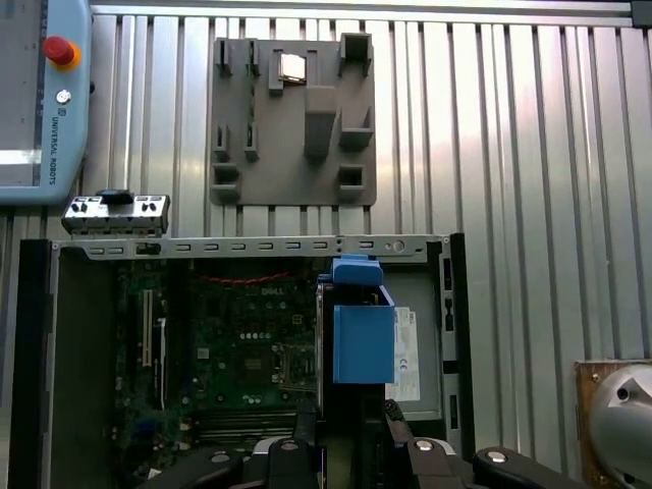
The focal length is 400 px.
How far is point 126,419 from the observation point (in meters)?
0.450

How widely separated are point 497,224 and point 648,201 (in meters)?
0.212

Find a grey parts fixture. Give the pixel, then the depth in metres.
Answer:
[295,116], 0.508 metres

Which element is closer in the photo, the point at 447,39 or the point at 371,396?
the point at 371,396

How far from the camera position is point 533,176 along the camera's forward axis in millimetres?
525

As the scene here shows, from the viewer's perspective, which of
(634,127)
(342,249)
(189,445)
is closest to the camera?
(342,249)

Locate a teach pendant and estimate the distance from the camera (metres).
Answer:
(42, 92), 0.467 metres

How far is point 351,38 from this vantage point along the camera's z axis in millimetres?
487

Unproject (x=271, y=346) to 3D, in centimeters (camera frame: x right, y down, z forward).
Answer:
(-6.4, 11.4, 46.8)

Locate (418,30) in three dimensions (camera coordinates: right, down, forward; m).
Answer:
(0.124, -0.296, 0.541)

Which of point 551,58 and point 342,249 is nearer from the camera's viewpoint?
point 342,249

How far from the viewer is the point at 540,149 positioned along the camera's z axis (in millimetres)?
529

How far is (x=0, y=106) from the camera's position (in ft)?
1.536

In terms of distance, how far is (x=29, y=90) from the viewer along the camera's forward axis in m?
0.469

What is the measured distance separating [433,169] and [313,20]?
253mm

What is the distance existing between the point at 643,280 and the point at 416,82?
395 mm

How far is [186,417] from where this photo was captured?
0.452 meters

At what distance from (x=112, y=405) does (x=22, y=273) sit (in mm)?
212

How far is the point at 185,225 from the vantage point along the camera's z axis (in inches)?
19.40
